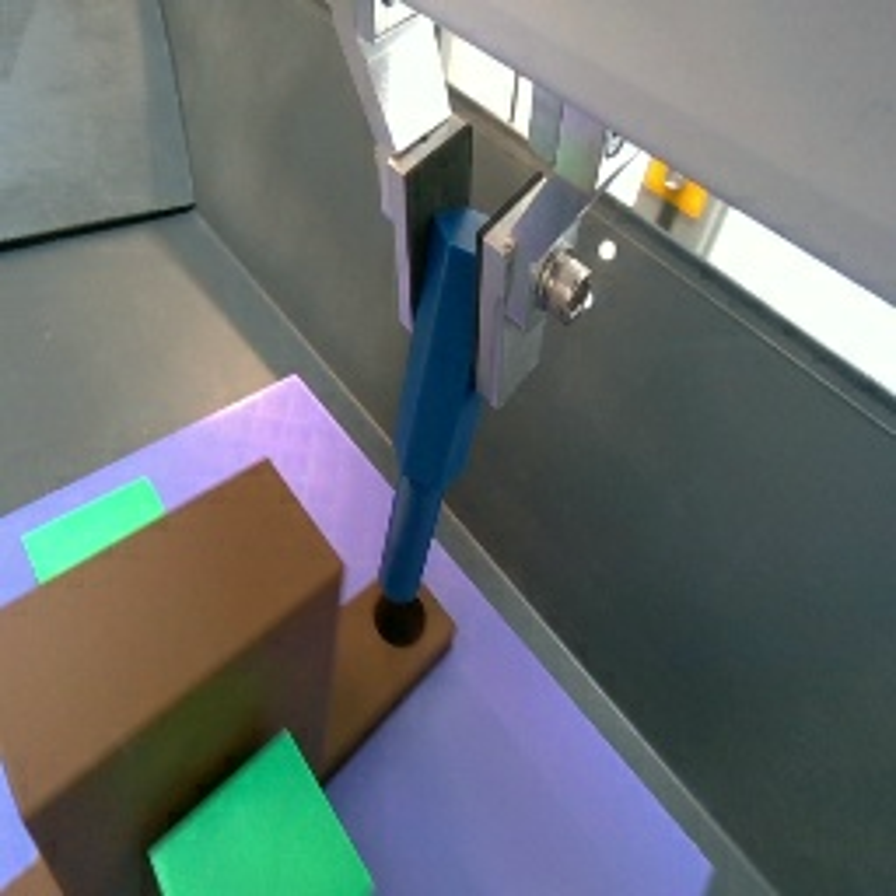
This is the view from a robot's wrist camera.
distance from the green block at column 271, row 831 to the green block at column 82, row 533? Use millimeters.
75
